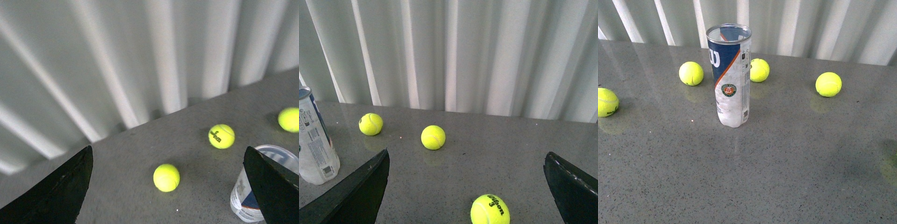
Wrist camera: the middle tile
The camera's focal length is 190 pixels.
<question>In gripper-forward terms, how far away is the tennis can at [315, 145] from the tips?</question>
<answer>It's 20.9 cm.</answer>
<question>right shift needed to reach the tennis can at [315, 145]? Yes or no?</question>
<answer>No</answer>
